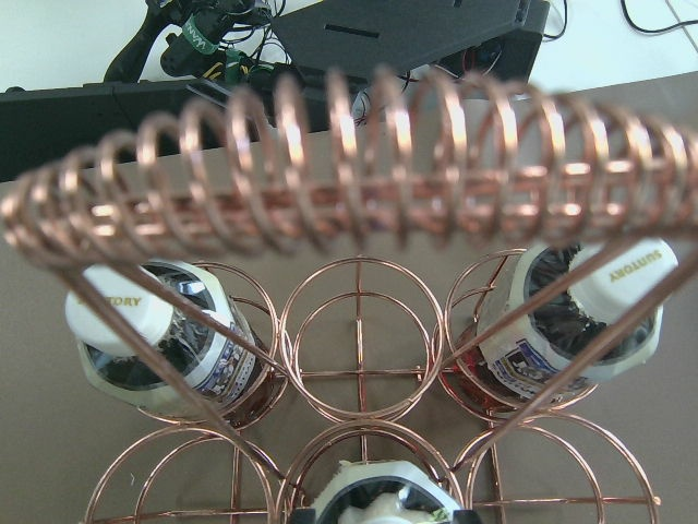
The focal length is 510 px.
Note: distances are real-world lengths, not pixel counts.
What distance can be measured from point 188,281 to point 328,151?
27.2 centimetres

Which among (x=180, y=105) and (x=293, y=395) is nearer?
(x=293, y=395)

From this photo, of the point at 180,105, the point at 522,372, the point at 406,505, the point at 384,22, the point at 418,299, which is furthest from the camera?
the point at 384,22

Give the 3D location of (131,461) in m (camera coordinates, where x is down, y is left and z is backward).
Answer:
(0.135, 0.150, -0.347)

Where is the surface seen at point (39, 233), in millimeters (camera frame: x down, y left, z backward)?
(-4, 37, -60)

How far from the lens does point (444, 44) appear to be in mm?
457

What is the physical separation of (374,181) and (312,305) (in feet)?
1.102

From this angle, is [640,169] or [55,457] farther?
[55,457]

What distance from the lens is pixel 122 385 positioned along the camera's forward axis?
0.191 m

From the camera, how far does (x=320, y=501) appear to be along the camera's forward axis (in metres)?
0.180

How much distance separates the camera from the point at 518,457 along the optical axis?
0.346m

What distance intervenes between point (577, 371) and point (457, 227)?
7.1 centimetres

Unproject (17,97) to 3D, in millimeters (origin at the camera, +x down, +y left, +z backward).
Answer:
(-138, 273, -415)

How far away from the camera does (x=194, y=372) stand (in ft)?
0.647

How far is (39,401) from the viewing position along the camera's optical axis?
14.35 inches

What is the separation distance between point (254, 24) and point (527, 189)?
0.581 metres

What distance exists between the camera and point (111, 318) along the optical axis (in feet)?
0.269

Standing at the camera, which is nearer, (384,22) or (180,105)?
(180,105)

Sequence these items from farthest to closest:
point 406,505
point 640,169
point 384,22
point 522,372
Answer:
point 384,22 > point 522,372 > point 406,505 > point 640,169

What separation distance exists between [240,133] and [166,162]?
41.7cm

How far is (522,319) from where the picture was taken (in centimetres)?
20.5

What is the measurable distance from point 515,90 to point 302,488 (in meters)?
0.302

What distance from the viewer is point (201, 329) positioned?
0.649 ft
